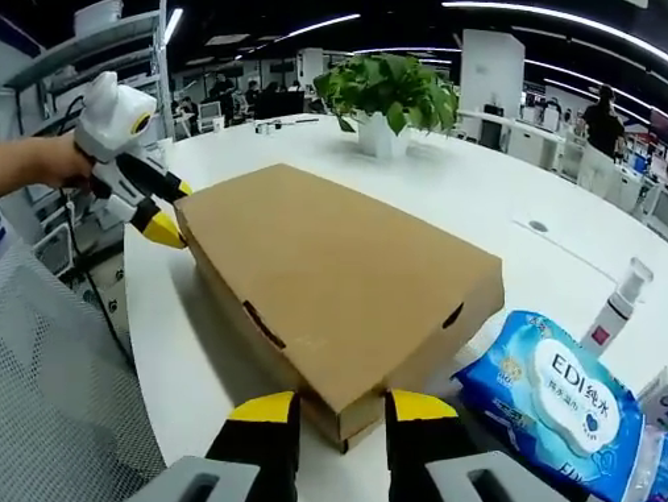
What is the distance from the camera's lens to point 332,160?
0.693 metres

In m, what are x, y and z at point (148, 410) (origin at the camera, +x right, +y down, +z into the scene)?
(-0.157, 0.129, 0.164)

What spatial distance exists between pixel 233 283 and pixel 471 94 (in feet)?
19.376

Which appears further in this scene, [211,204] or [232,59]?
[232,59]

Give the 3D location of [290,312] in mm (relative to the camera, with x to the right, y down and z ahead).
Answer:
(-22, 30, 134)

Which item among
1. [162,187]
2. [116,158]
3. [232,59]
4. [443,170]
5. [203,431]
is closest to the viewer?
[203,431]

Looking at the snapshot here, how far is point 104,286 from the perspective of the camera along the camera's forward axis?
138.2 centimetres

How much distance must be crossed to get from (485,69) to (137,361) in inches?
237.38

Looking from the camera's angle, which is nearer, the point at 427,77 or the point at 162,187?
the point at 162,187

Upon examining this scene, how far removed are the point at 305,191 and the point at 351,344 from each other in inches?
6.79

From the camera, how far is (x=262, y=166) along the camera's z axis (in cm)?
67.3

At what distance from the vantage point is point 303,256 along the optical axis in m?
0.171

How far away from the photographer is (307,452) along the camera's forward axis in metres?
0.150

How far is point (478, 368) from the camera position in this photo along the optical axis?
152 mm

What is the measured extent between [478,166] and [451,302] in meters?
0.706

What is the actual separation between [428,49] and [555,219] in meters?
6.237

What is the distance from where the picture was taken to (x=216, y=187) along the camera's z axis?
28.8 centimetres

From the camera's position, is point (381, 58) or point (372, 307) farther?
point (381, 58)

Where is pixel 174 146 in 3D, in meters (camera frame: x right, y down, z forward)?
(-0.833, -0.559, 1.213)

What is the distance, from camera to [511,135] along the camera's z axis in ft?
7.857

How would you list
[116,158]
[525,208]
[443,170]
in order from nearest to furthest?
1. [116,158]
2. [525,208]
3. [443,170]

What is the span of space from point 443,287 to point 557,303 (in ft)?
0.778

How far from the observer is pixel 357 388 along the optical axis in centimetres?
9.9
